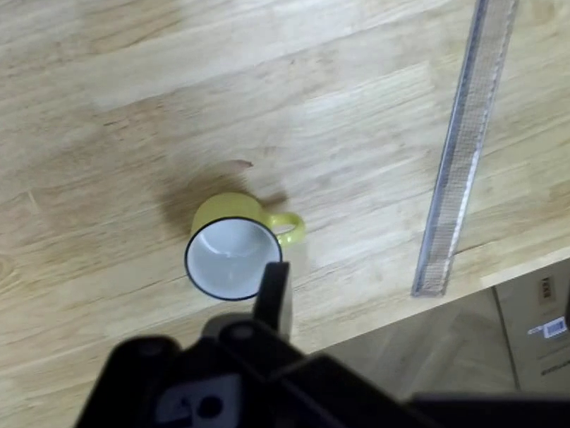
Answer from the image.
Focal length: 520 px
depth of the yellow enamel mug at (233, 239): 0.589 m
